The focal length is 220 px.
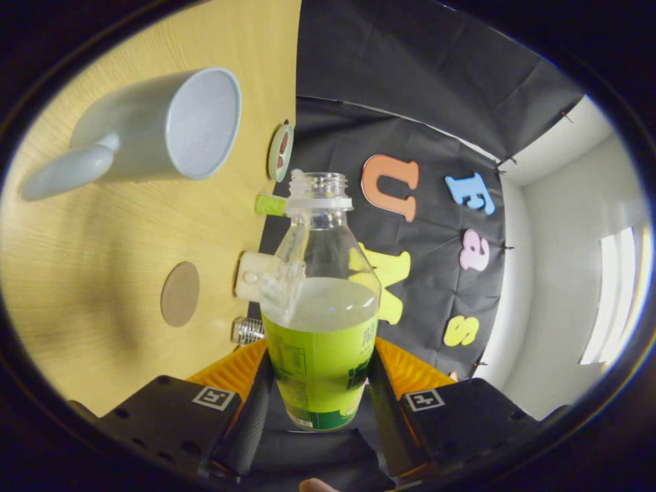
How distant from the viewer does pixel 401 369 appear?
0.305ft

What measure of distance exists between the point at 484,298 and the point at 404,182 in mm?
864

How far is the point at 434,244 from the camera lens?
0.929 m

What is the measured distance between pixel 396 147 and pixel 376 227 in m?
0.480

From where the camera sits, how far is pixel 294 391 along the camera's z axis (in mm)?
100

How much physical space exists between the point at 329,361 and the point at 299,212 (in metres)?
0.083

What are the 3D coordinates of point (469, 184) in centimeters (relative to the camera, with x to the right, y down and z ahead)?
(80.7, -41.0, 102.1)

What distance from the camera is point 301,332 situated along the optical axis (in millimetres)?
88

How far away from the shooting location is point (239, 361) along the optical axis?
100 millimetres

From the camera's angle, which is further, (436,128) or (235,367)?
(436,128)

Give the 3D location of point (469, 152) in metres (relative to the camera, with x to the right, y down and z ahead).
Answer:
(0.896, -0.681, 1.048)

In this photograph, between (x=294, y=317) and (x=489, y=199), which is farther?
(x=489, y=199)

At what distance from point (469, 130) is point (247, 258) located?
4.543ft

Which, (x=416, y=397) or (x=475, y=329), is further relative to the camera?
(x=475, y=329)

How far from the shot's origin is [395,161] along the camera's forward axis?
0.909 metres

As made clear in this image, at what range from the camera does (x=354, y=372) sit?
0.099 m

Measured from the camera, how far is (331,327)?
0.289ft
